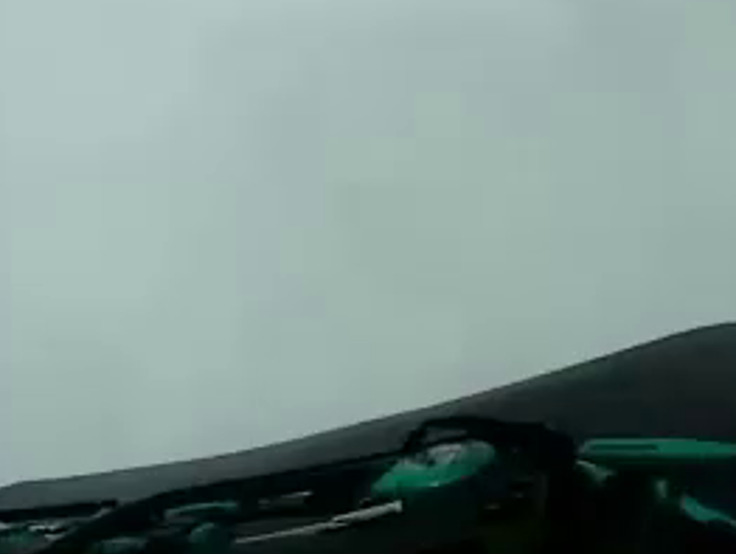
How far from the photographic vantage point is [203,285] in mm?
683

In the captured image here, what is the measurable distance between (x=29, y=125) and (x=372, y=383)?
2.072 ft

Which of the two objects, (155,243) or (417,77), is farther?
(155,243)

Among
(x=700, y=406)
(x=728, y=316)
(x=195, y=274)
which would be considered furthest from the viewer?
(x=195, y=274)

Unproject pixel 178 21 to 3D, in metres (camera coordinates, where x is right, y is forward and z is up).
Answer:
(-0.229, 0.666, 0.323)

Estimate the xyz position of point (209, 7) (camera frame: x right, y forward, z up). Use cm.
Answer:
(-18.6, 65.1, 33.1)

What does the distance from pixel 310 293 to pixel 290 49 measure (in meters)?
0.27

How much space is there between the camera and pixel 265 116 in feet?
2.09

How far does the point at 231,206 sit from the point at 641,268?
1.452 feet

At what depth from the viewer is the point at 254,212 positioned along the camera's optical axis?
65.3 centimetres

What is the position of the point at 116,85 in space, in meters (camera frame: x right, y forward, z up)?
(-0.325, 0.705, 0.257)

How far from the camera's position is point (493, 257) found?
0.57 m

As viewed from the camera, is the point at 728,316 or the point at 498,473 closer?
the point at 498,473

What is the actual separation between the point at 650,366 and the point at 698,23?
1.111ft

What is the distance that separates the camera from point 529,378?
0.54 metres

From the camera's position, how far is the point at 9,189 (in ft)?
2.60

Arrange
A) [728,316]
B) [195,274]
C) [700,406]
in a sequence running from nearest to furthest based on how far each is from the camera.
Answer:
[700,406]
[728,316]
[195,274]

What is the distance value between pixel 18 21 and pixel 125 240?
44.3 centimetres

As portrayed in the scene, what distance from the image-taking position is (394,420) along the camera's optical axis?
555mm

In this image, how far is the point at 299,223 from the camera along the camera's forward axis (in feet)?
2.09

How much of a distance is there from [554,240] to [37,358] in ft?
2.43

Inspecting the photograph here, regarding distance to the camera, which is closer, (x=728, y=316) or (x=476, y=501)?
(x=476, y=501)

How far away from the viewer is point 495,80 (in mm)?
554
